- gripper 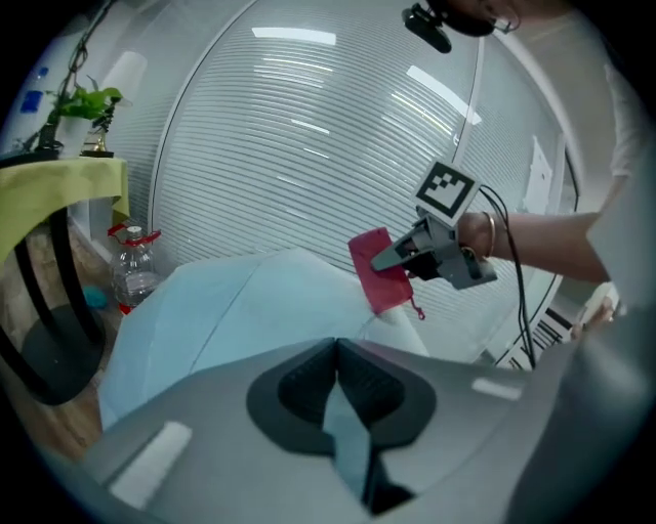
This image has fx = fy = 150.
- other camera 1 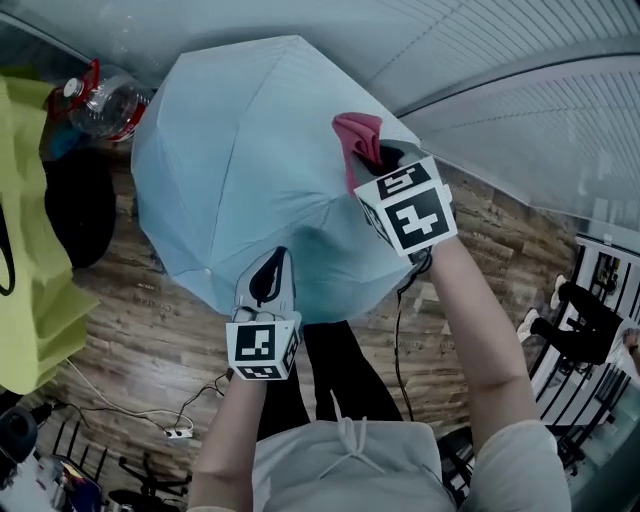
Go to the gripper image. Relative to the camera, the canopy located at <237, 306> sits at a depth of 22.4 cm.
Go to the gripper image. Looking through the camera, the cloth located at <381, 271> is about 24.9 cm away.
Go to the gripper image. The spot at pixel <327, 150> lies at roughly 43.8 cm from the camera.
